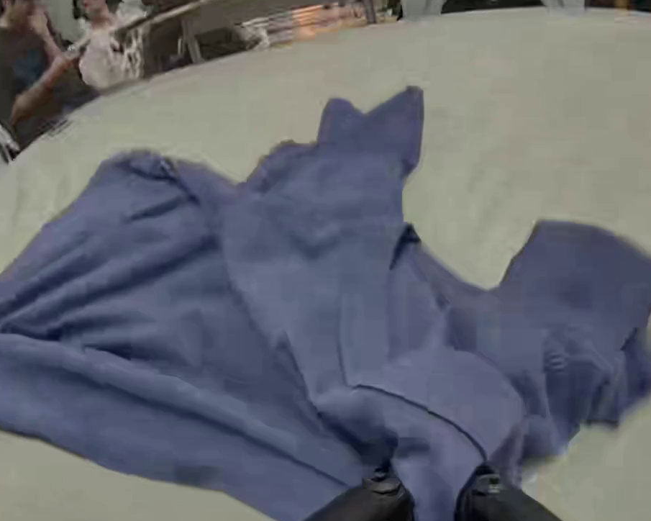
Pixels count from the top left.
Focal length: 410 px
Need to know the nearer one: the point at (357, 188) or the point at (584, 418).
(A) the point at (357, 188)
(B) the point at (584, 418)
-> B
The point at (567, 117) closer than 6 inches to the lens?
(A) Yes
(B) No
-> B
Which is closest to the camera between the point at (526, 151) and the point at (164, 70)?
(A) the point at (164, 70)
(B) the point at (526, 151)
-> B
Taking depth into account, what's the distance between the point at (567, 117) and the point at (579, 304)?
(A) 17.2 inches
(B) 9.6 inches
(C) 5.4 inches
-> B
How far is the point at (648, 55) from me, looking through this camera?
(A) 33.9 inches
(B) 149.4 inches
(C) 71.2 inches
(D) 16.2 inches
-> D
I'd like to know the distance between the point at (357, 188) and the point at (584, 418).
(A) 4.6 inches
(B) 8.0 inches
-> B
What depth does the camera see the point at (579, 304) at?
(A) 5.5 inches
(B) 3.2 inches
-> A
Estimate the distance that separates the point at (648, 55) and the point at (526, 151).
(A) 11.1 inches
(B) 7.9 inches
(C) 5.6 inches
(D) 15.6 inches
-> D
